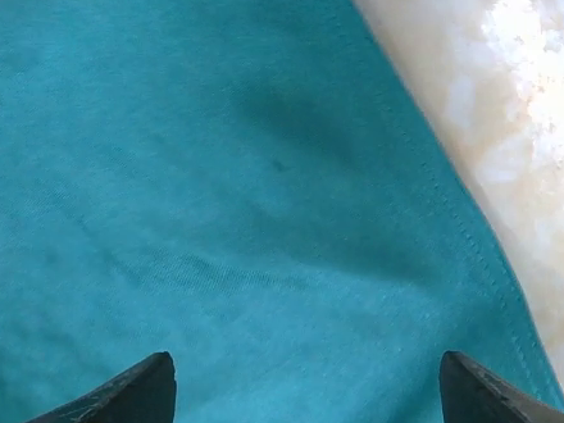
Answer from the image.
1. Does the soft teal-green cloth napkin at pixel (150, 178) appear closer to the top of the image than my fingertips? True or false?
True.
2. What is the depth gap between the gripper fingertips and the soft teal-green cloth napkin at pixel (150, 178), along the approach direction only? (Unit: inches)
2.6 inches.
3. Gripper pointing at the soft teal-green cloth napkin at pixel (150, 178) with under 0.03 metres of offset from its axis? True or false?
False.
